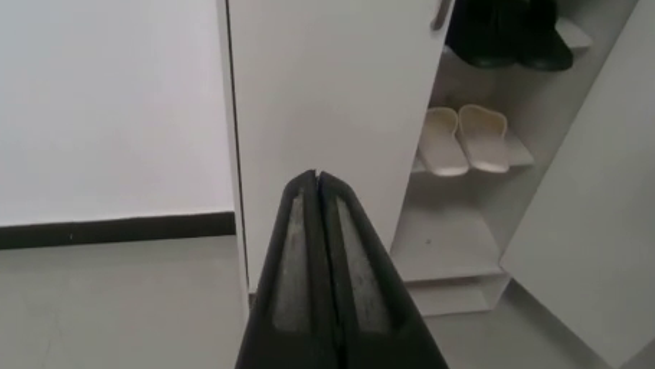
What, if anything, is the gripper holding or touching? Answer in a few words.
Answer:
Nothing
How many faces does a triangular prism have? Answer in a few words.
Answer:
Five faces
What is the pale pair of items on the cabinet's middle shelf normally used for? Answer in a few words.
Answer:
Wearing on the feet
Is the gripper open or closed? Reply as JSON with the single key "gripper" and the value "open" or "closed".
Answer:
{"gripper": "closed"}
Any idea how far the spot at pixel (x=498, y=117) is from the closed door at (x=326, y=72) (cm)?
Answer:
35.5
